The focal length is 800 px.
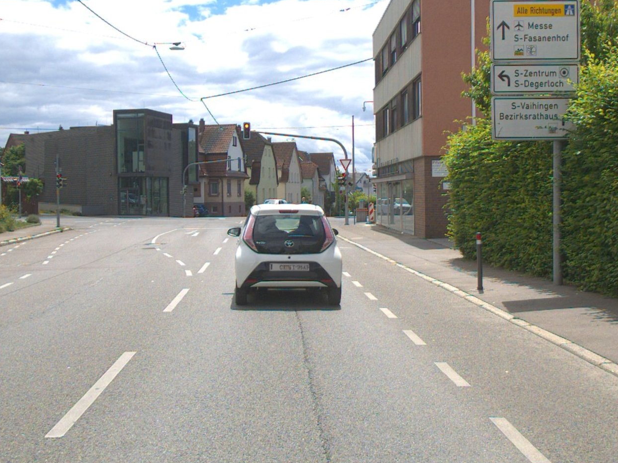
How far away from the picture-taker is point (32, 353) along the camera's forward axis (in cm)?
810

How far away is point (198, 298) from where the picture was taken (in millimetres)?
12836

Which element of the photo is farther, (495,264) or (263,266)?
(495,264)

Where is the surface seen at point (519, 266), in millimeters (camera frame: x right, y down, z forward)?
(4212, 677, 16038)

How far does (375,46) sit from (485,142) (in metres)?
30.0

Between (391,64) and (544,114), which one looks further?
(391,64)

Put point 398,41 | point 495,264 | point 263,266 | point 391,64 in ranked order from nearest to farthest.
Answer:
point 263,266
point 495,264
point 398,41
point 391,64

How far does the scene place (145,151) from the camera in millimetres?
76106

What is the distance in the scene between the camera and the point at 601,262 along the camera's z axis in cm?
1233

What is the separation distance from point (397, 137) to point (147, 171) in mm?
44173

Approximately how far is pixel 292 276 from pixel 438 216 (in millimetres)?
19718

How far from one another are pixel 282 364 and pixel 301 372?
0.32 metres

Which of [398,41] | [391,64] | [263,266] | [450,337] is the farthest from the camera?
[391,64]

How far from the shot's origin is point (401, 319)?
10488 millimetres

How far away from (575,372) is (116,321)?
227 inches

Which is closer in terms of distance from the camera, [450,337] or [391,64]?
[450,337]

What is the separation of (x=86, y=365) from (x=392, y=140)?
32.3 meters

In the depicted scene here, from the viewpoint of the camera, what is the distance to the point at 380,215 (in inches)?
1821

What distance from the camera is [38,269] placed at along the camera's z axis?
19053mm

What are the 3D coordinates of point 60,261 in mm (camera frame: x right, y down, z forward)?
(-6718, 784, 21631)

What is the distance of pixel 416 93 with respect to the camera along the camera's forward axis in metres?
32.3

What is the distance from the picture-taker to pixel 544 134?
43.6 feet

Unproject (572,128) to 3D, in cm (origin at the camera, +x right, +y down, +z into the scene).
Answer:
(442, -165, 1335)
